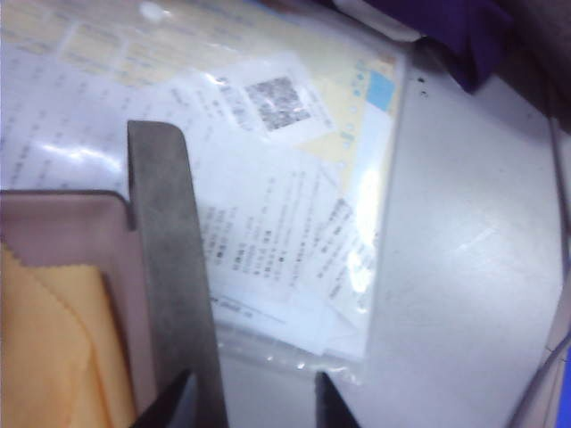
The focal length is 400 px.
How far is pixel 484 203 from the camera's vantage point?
0.255 meters

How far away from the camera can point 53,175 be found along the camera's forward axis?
0.591 ft

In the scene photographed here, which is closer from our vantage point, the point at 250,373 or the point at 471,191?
the point at 250,373

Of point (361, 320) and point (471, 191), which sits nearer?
point (361, 320)

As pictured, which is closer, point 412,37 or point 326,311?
point 326,311

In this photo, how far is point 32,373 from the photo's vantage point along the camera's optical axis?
147 mm

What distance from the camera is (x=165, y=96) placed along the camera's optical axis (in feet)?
0.672

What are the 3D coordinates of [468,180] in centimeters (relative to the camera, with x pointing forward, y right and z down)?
(25.6, 11.1, -2.2)

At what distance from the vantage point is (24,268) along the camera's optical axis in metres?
0.158

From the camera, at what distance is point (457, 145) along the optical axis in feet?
0.858

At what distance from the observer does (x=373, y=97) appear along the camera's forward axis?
0.247 m

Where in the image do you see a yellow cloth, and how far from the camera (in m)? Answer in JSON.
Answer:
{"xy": [45, 349], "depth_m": 0.150}

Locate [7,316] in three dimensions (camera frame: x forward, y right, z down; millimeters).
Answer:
(152, -107, 38)

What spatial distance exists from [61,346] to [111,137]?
0.310 ft

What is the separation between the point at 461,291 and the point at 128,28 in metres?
0.230

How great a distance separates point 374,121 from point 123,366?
7.16 inches

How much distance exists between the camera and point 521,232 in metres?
0.257

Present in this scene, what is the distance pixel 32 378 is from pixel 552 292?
0.274m
